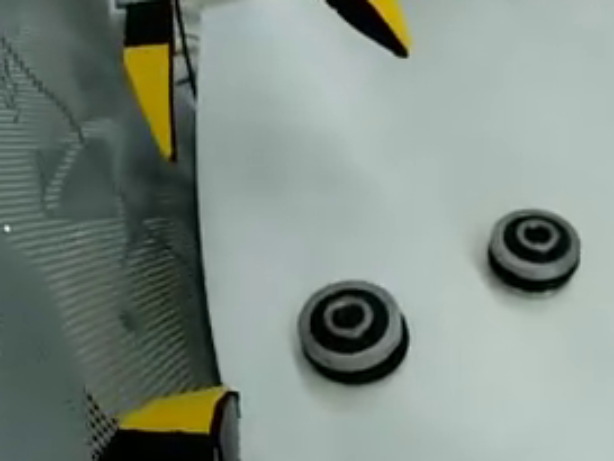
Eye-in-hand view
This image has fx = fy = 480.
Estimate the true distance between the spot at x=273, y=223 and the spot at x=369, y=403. approximately 11.6 centimetres
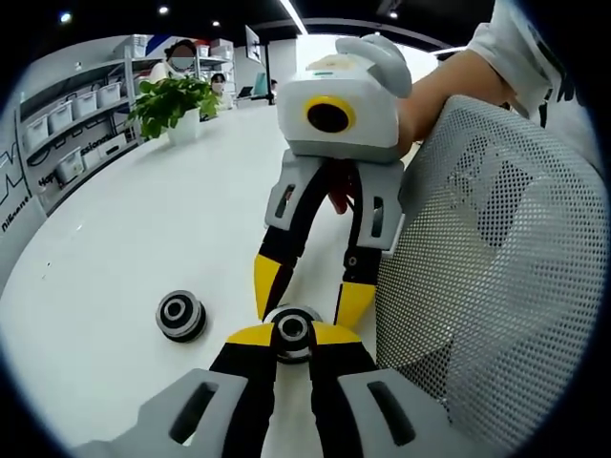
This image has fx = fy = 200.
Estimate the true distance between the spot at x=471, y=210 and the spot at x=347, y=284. approximately 12.0 centimetres
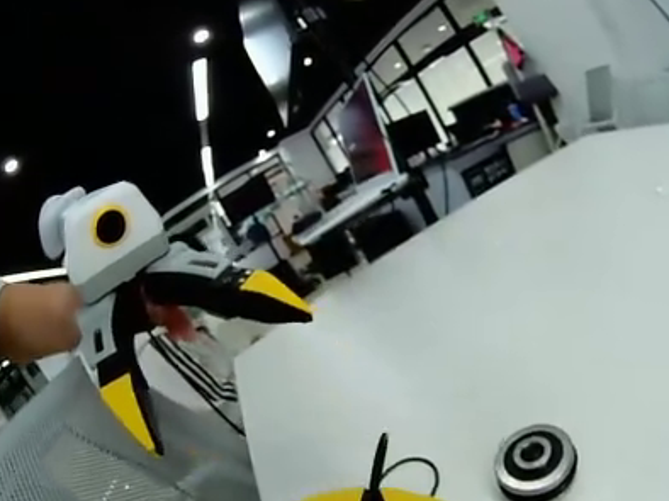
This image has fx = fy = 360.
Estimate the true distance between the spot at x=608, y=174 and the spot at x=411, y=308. approximately 44.8 centimetres
